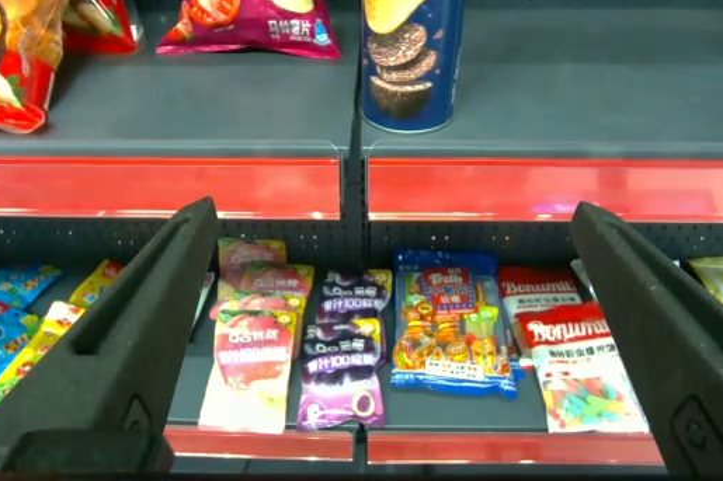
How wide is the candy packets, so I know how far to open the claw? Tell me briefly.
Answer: Around 155 mm across.
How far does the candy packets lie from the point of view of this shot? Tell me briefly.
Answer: It's roughly 651 mm from the lens.
